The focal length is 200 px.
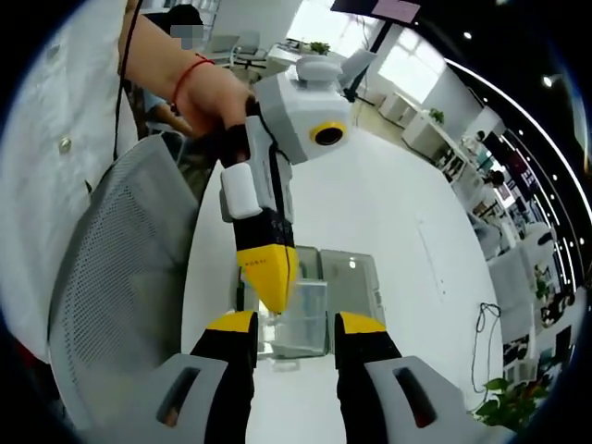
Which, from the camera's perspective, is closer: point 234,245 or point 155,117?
point 234,245

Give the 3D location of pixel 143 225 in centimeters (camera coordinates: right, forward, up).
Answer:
(-20.2, 20.1, 0.2)

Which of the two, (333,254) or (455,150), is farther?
(455,150)

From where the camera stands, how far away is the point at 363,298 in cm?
30.1

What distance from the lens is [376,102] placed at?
3960 mm

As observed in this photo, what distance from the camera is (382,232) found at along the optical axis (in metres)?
0.438

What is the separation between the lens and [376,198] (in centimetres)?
50.6

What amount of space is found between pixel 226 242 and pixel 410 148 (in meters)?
4.044

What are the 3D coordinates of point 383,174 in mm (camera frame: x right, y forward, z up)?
(293, 599, 177)

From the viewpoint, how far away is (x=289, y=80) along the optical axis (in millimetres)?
112

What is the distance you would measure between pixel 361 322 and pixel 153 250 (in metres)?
0.268

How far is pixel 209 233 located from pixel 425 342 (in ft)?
1.614

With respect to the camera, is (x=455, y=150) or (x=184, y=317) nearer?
(x=184, y=317)

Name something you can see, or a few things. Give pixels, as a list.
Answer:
- grey mesh chair (112, 288)
- divider (310, 319)

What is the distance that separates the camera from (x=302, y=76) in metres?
0.109

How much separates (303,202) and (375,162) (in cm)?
38.5

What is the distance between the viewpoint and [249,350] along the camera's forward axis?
0.069 metres

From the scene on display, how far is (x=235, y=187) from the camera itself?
0.360 feet
